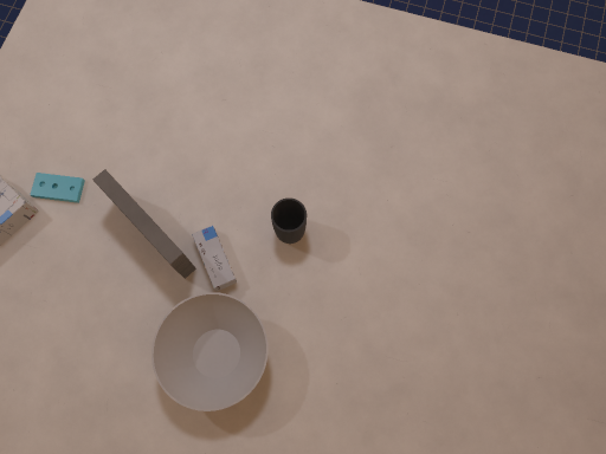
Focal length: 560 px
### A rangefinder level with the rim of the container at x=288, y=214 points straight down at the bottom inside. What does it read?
around 2 inches

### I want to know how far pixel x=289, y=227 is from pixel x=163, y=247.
around 6 inches

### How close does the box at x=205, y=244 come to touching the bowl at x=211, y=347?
around 1 inch

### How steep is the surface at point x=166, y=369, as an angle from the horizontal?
around 58°

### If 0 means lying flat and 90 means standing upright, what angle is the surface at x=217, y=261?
around 0°

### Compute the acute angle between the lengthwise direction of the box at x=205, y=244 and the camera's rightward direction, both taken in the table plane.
around 66°

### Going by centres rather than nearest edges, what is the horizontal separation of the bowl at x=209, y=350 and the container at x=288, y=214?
around 7 inches

